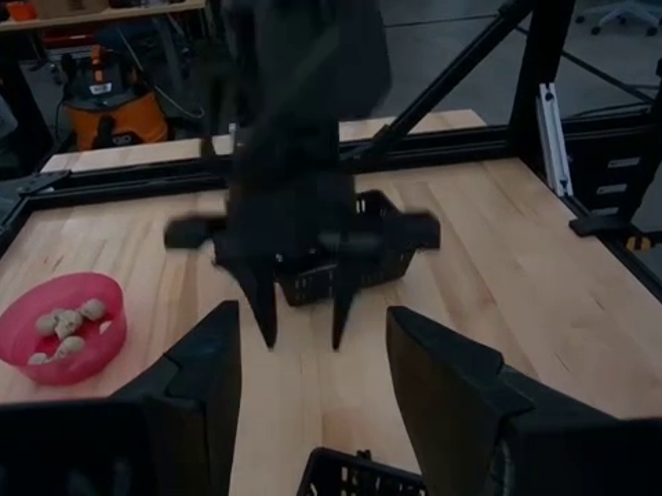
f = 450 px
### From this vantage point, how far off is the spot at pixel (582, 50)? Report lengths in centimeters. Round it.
349 centimeters

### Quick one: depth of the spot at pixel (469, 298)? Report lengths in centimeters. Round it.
46 centimeters

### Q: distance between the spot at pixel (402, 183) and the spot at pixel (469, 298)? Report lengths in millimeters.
227 millimeters

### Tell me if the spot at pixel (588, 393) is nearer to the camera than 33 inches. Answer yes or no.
Yes

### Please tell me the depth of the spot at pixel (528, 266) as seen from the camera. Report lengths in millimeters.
496 millimeters

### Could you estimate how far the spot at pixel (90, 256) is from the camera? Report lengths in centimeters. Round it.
54 centimeters

